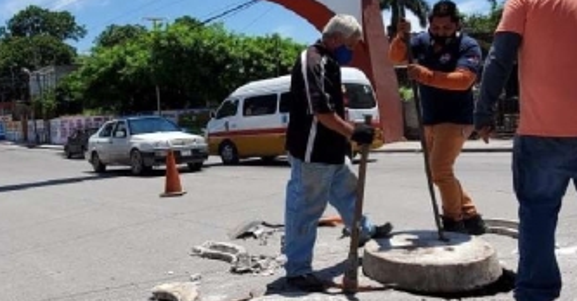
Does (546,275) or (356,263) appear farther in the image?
(356,263)

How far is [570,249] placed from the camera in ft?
16.2

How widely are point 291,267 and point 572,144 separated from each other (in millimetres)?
1916

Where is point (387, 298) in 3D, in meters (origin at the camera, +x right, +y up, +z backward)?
(0.57, -0.86, -4.01)

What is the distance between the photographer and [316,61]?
4.30 meters

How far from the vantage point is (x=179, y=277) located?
16.3 ft

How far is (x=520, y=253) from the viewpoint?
336 centimetres

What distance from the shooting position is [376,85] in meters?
21.5

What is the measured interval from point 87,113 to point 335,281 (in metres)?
46.9

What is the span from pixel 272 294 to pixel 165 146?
38.5 ft

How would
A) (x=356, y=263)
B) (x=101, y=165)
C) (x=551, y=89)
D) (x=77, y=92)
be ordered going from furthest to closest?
1. (x=77, y=92)
2. (x=101, y=165)
3. (x=356, y=263)
4. (x=551, y=89)

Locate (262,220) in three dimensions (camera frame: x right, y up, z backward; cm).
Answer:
(-29, -76, -729)

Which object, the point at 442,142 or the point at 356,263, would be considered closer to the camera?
the point at 356,263

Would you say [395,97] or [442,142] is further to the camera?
[395,97]

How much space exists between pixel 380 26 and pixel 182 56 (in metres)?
14.1

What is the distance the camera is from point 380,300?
3.98 metres

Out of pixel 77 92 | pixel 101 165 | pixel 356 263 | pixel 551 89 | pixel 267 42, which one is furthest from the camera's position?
pixel 77 92

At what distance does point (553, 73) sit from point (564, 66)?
53 millimetres

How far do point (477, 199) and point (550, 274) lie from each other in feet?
16.2

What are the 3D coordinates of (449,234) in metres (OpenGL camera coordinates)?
(1.10, -0.57, -4.71)

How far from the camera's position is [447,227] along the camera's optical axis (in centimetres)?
535

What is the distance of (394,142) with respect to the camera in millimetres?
22822

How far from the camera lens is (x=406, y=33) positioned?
488cm
